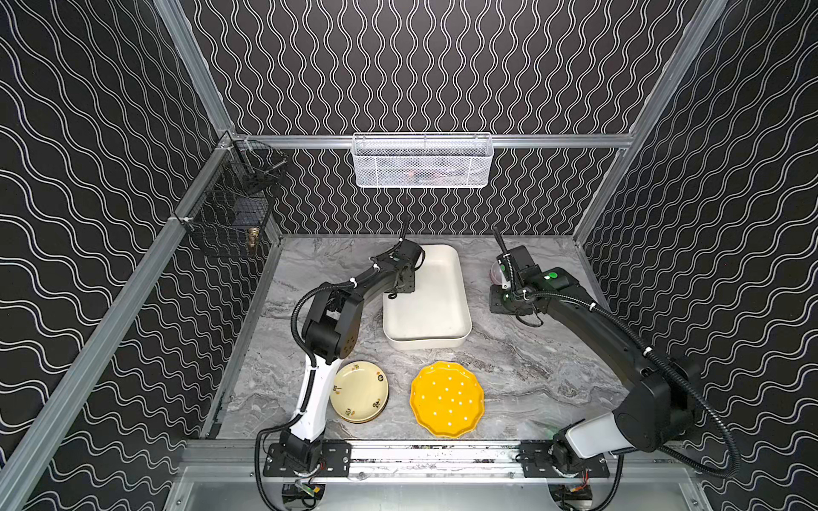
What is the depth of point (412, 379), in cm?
86.5
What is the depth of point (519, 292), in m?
0.629
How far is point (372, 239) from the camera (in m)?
1.219
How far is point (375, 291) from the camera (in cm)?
68.9
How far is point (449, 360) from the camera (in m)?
0.920
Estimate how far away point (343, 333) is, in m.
0.582
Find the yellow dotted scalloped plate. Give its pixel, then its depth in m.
(450, 388), 0.859 m
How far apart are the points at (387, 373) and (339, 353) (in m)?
0.351
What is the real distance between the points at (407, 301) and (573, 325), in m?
0.586
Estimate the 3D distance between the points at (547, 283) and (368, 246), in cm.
75.7
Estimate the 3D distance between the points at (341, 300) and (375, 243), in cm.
61.0
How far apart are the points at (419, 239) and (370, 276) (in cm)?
57.2
